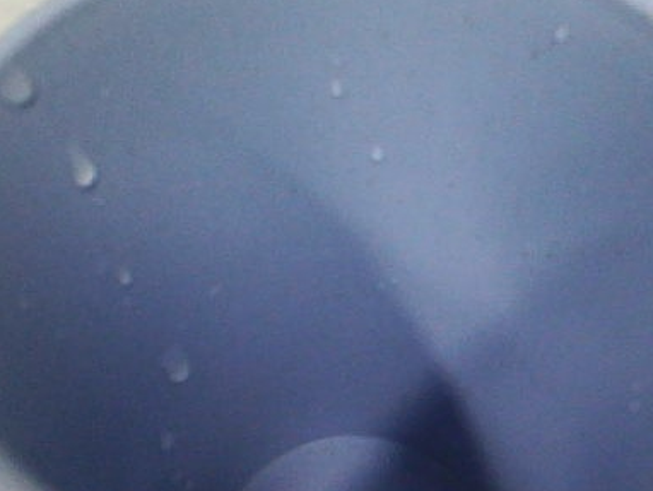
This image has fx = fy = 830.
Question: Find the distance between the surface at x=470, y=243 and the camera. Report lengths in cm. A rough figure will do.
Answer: 14

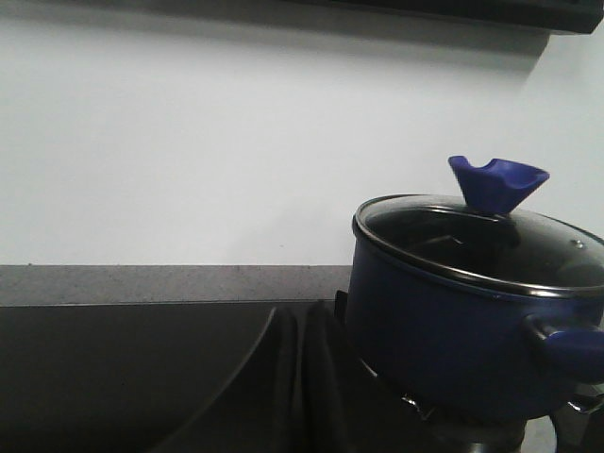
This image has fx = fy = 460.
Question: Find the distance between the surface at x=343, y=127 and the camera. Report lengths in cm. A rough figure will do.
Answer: 55

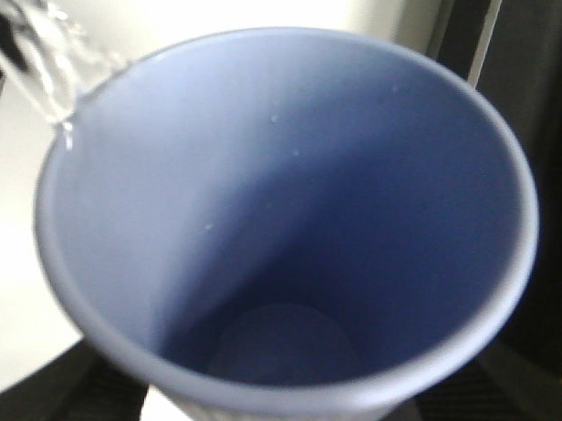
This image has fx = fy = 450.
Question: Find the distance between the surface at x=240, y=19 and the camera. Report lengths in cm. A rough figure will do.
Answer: 34

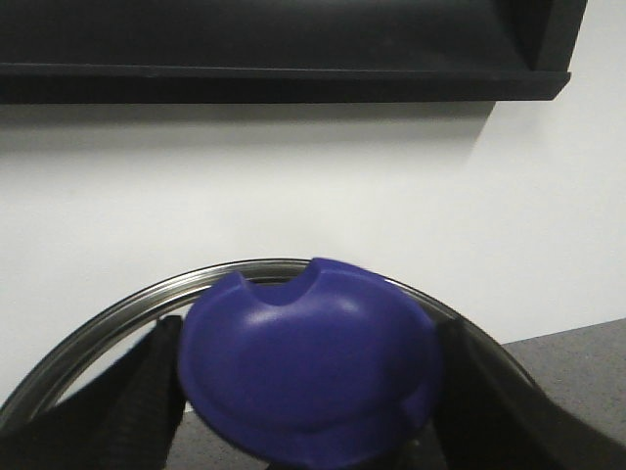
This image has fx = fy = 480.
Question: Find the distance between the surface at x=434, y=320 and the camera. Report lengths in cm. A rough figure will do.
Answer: 23

